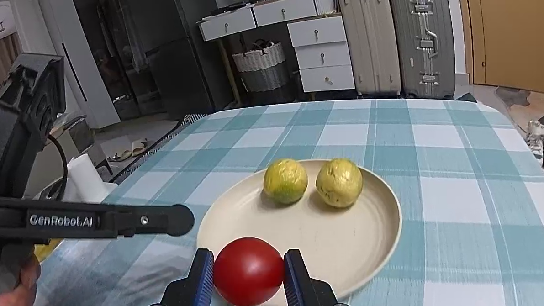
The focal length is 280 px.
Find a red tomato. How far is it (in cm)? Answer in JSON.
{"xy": [248, 269], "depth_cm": 10.8}
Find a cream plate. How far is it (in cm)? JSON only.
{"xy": [344, 246], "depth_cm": 24.2}
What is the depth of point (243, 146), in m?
0.477
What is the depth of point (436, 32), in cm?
108.8
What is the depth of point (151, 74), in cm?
228.4
